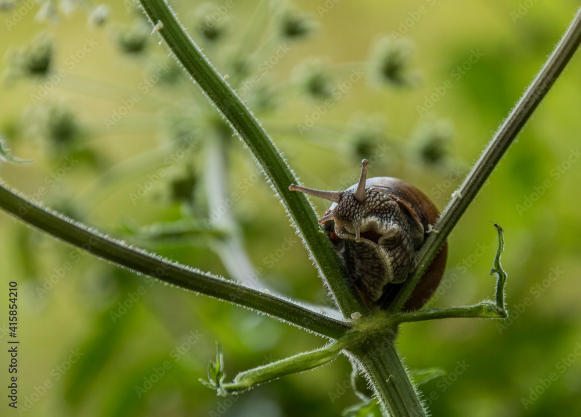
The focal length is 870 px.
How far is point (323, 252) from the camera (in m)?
0.206
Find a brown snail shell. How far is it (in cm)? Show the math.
Location: (382, 237)
Opposite edges: (352, 185), (422, 305)
Size in pixels = √((422 − 352)² + (305 − 185)²) = 139 px
Physical size ≈ 3.4 cm
Depth = focal length × physical size / size in pixels = 870 × 3.4 / 139 = 21.3 cm
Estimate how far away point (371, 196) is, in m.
0.216
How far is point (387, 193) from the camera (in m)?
0.216
